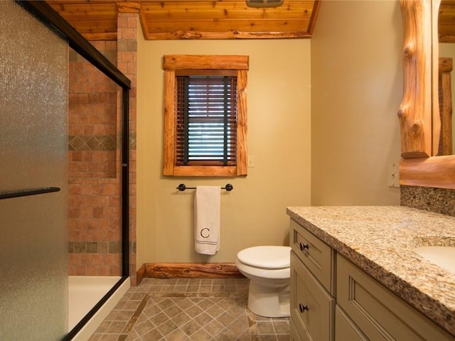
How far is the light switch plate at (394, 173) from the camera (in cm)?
101.3
